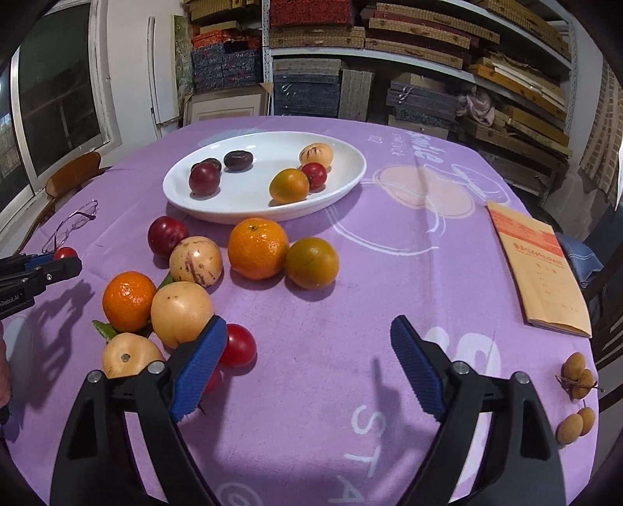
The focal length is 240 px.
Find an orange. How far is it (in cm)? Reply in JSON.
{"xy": [258, 245], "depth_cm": 16.4}
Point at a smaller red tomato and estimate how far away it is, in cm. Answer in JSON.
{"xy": [241, 350], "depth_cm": 12.4}
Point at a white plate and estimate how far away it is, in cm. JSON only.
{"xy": [243, 197], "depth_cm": 26.1}
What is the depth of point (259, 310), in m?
0.167
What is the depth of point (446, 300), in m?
0.171
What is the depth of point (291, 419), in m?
0.113
